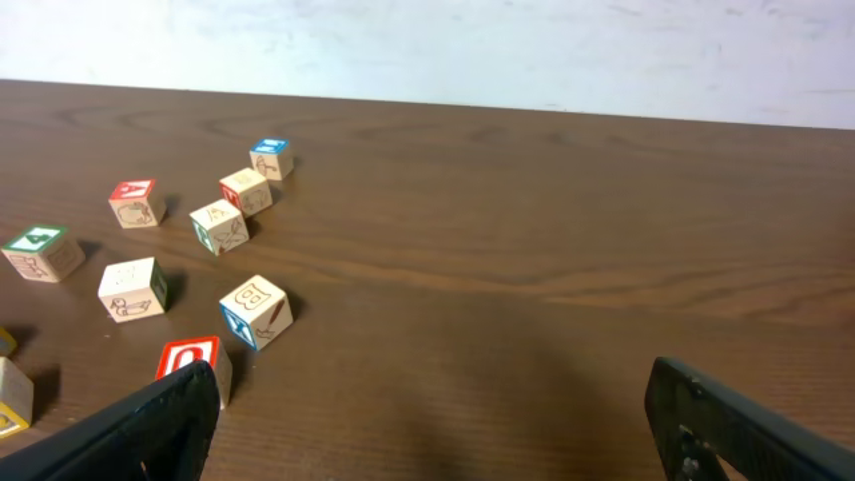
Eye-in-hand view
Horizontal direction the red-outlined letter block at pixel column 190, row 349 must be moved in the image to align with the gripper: right.
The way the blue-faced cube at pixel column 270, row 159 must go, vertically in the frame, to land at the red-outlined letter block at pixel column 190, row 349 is down.
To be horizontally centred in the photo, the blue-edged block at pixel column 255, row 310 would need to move right.
